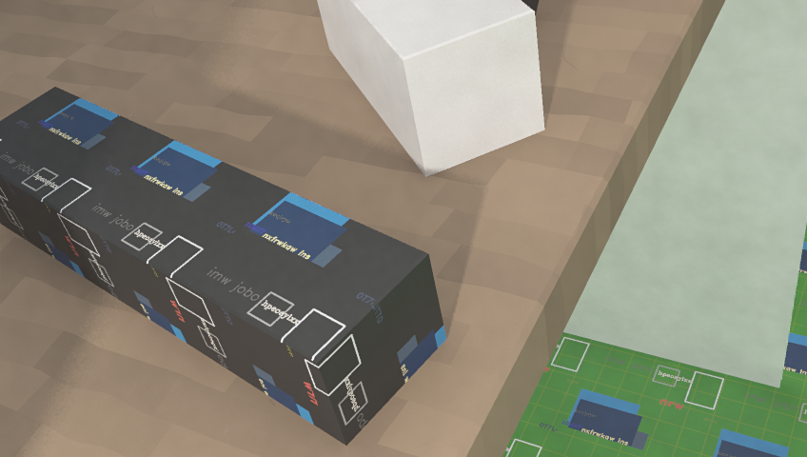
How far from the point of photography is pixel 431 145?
0.336 metres

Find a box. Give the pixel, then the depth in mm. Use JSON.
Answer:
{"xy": [223, 259], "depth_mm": 272}

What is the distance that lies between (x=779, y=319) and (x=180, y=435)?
45.19 inches

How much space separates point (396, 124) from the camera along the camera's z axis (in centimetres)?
35.7

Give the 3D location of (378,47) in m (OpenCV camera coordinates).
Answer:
(-0.009, -0.066, 0.336)

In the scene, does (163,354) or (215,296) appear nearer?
(215,296)

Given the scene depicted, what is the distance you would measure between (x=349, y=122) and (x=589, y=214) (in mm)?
114

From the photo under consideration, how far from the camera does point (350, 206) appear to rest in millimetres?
340

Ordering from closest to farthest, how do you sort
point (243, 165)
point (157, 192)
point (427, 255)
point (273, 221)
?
1. point (427, 255)
2. point (273, 221)
3. point (157, 192)
4. point (243, 165)

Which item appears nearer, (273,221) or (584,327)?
(273,221)

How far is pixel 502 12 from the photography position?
1.055ft

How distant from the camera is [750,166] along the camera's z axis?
112.1 centimetres

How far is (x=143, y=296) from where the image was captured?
301 mm

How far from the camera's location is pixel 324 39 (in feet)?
1.429

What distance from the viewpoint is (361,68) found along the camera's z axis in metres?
0.378

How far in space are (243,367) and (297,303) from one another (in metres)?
0.039

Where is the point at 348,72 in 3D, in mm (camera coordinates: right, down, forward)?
(-24, -68, 405)

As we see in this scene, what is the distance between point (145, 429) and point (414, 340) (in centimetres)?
8.6
